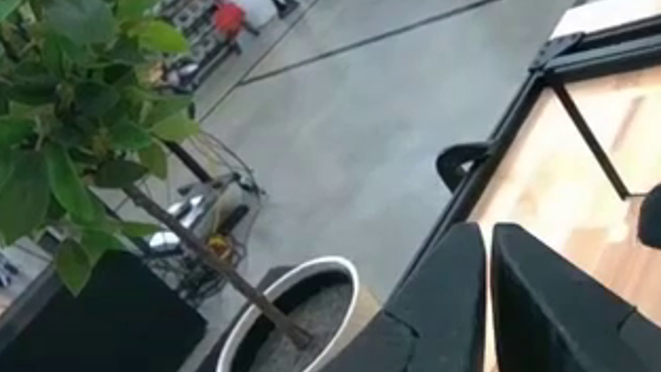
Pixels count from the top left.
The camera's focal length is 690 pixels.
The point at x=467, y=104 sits 3.04 meters from the camera.
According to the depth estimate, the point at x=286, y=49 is 5.90 meters from the camera.
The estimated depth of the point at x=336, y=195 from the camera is 3.22 meters.
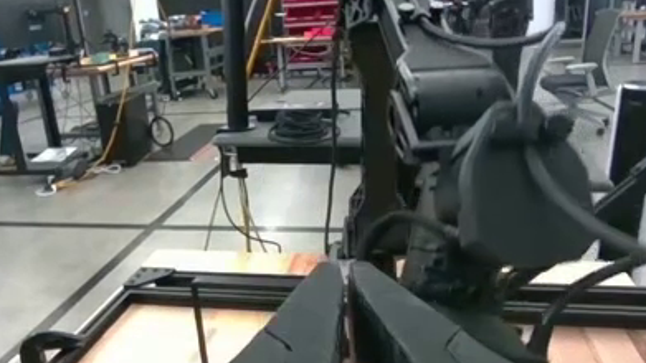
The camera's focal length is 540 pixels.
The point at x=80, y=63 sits 4.74 meters from the camera.
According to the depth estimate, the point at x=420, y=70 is 0.36 meters from the camera.
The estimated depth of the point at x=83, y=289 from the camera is 2.69 meters.
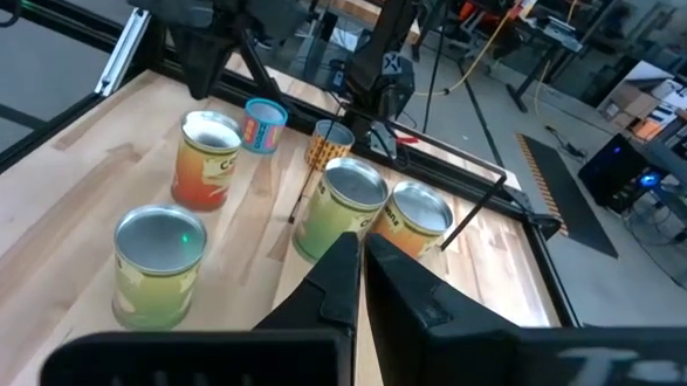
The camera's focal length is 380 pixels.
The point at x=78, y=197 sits 0.39 meters from the camera.
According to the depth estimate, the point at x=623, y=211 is 3.13 meters from the camera.
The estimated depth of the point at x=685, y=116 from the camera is 3.30 meters.
